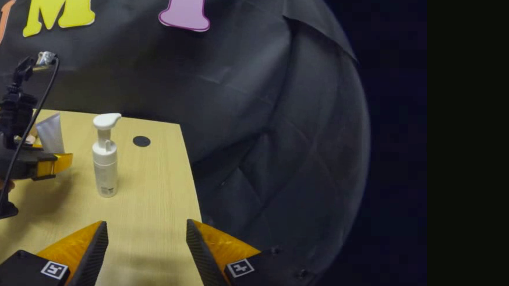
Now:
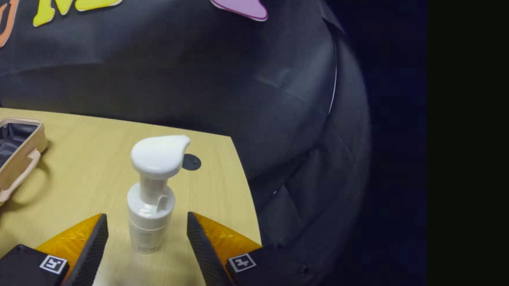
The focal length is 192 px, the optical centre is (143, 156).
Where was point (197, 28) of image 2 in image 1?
[149, 41]
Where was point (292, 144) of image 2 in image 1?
[238, 131]
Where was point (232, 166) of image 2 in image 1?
[175, 146]
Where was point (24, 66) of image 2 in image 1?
[12, 71]
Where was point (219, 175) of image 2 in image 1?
[164, 151]
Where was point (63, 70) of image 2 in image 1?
[45, 74]
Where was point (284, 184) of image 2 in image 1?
[237, 166]
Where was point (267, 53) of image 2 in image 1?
[209, 57]
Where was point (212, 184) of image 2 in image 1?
[157, 159]
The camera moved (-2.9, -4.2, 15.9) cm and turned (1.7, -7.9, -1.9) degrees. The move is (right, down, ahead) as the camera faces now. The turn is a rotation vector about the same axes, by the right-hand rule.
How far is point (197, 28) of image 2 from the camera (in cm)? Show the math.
In image 1: (149, 41)
Lens distortion: too large to triangulate
Depth ≈ 38.3 cm
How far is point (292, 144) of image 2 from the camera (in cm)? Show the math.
In image 1: (238, 131)
Lens distortion: too large to triangulate
Depth ≈ 59.3 cm
